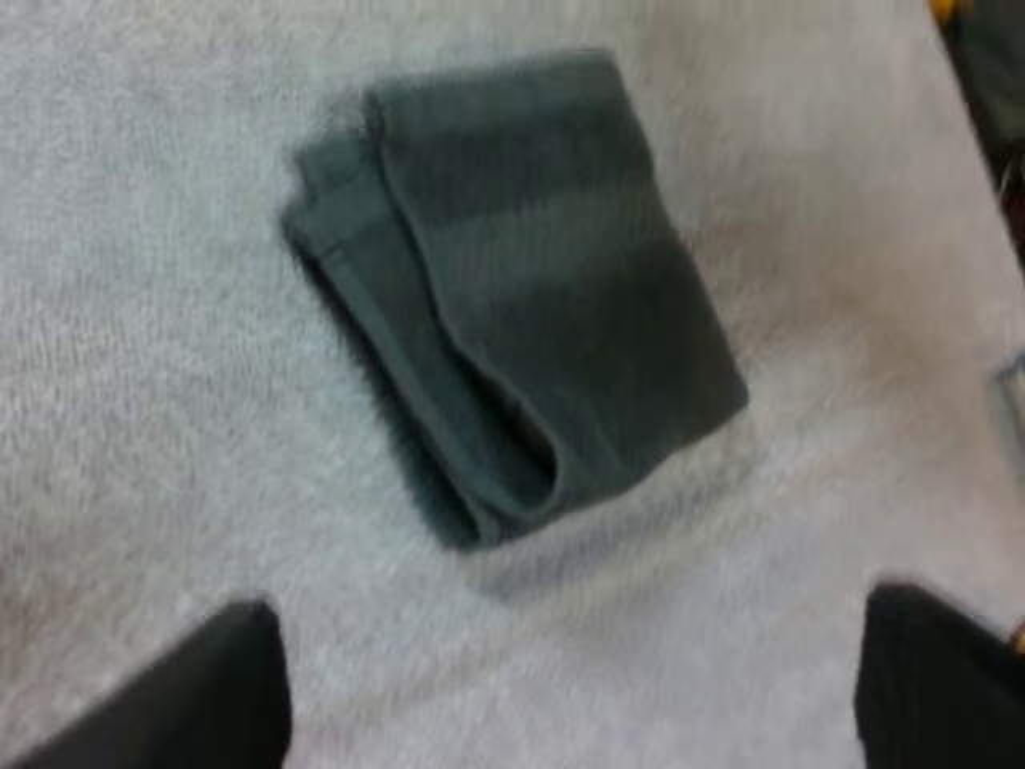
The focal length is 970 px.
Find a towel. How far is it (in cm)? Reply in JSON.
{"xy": [492, 236], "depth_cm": 32.8}
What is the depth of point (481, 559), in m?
0.314
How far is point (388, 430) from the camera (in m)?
0.303
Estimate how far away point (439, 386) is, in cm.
30.7
